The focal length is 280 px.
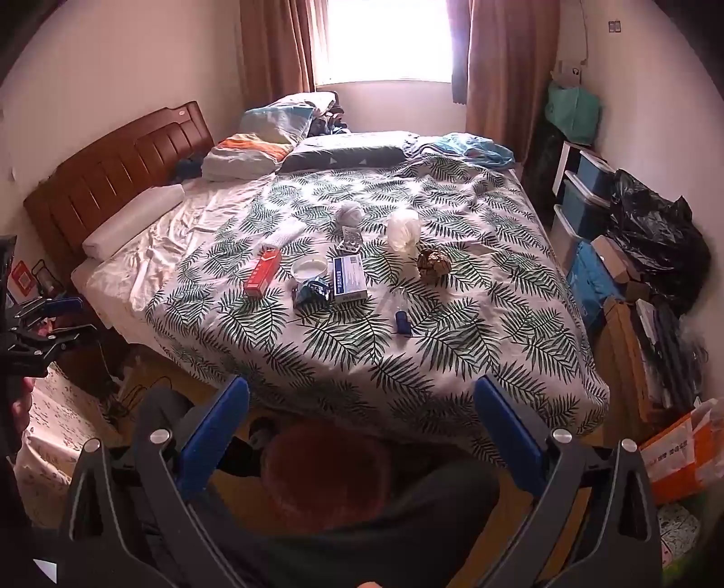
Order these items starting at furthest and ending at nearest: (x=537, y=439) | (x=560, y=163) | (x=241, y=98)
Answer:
(x=241, y=98) → (x=560, y=163) → (x=537, y=439)

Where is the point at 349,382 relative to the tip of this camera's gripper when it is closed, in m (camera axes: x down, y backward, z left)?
(0.106, -0.345, 0.015)

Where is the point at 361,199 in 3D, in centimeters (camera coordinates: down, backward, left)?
(-35.1, -91.7, -1.4)

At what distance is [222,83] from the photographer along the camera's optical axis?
5.640 ft

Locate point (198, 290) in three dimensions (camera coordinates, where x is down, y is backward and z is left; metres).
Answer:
(-0.029, -0.653, 0.420)

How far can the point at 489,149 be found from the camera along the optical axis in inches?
42.55

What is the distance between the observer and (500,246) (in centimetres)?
66.3

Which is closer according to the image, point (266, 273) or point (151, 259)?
point (266, 273)

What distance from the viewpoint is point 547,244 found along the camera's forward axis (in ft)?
2.26

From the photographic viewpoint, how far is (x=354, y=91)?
184.2cm

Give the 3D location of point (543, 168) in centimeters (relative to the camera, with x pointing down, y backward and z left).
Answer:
(-95.7, -150.5, -133.7)

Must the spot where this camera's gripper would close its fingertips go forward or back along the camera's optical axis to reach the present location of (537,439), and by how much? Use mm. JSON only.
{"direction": "back", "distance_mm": 55}

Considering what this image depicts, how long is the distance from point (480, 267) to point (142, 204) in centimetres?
152.9

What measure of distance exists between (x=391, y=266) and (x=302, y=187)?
0.63 metres

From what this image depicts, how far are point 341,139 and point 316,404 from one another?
127.6 centimetres

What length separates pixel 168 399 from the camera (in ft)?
1.56

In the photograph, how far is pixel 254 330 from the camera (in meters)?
0.55

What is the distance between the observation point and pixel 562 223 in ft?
4.47

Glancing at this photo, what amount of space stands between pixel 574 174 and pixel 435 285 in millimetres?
1533

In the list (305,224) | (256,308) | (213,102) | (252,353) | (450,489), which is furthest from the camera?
(213,102)

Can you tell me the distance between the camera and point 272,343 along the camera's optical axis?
1.701 feet

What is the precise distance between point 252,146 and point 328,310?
127.4 centimetres

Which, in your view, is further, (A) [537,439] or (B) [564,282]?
(B) [564,282]

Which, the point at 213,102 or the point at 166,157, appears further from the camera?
the point at 213,102

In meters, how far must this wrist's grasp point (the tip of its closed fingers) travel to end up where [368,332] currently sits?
0.38

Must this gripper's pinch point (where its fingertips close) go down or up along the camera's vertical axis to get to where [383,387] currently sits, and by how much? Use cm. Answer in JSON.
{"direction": "down", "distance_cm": 10.9}

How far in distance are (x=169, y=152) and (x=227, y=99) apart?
0.99 m
